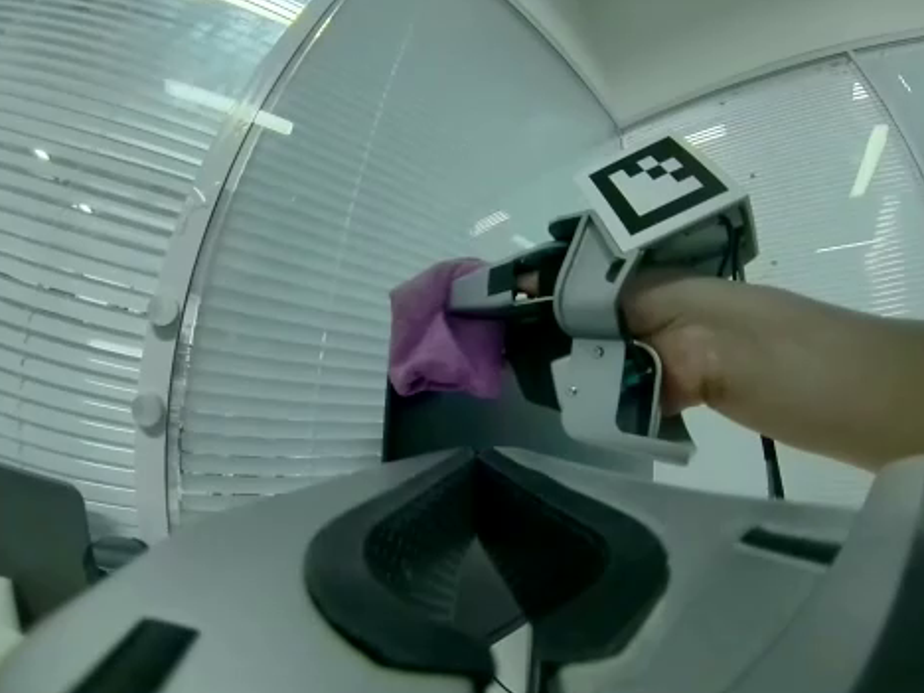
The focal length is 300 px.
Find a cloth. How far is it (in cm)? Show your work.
Location: (445, 330)
Edge pixels: (446, 391), (449, 260)
Apparent size = √((449 - 446)² + (391 - 260)²) = 131 px
Actual size ≈ 9.8 cm
Distance from the camera = focal length · actual size / apparent size = 300 · 9.8 / 131 = 22.4 cm
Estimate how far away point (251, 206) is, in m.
0.282
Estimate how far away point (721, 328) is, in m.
0.113
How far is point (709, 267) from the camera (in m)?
0.137
